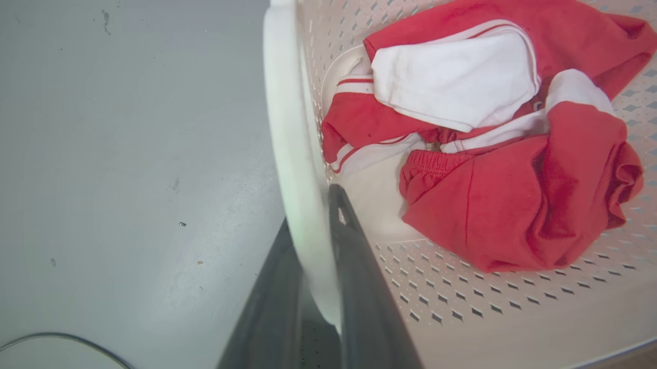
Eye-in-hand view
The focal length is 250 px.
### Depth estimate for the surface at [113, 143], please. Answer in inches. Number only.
13.0

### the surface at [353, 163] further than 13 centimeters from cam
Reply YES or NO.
YES

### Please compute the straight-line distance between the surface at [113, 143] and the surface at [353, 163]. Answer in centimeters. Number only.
32.8

